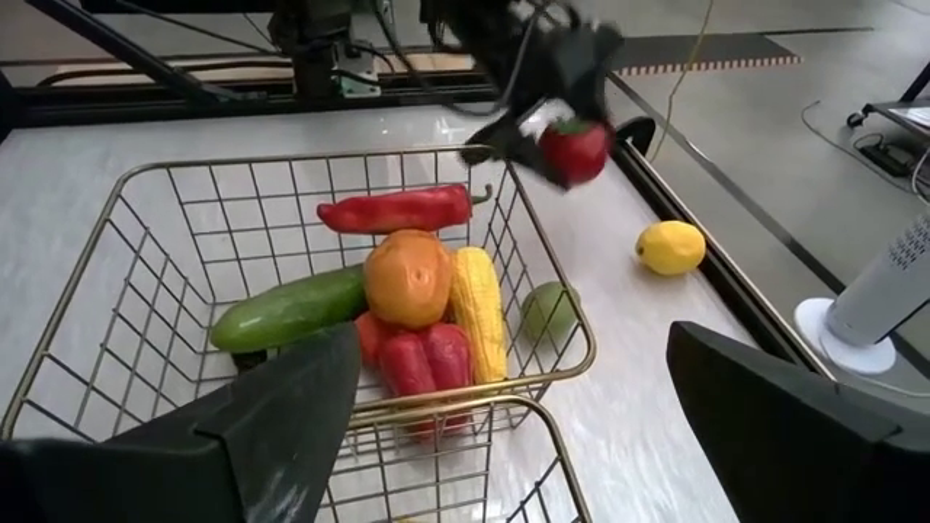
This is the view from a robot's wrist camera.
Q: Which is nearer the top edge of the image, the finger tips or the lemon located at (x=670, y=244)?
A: The lemon located at (x=670, y=244) is nearer the top of the image than the finger tips.
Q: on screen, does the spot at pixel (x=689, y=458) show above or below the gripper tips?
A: The spot at pixel (x=689, y=458) appears below the gripper tips in the frame.
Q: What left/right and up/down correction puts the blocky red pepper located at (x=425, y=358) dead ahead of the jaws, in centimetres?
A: Just 4.2 centimetres left and 11.3 centimetres down.
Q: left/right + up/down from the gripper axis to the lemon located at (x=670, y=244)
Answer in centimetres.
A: To center the lemon located at (x=670, y=244) on the tool axis, the gripper moves 17.7 centimetres right and 8.4 centimetres down.
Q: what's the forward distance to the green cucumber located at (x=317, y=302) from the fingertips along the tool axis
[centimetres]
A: Approx. 22.8 centimetres.
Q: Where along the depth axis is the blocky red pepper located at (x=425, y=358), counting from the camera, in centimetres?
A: 31.4 centimetres.
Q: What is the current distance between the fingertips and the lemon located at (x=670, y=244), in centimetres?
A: The gap is 38.4 centimetres.
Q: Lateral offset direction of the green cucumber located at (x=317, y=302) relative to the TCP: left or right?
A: I'd say left.
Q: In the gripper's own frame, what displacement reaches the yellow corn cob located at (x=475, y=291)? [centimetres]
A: You'd move 0.8 centimetres left, 9.1 centimetres down and 23.6 centimetres forward.
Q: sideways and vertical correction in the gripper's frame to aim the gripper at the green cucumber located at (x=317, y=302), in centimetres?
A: The sideways and vertical offset from the gripper's axis to the green cucumber located at (x=317, y=302) is 12.8 centimetres left and 9.7 centimetres down.
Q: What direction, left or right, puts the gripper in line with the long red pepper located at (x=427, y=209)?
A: Easy: left.
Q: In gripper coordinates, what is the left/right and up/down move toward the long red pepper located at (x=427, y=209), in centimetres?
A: The sideways and vertical offset from the gripper's axis to the long red pepper located at (x=427, y=209) is 4.5 centimetres left and 3.4 centimetres down.
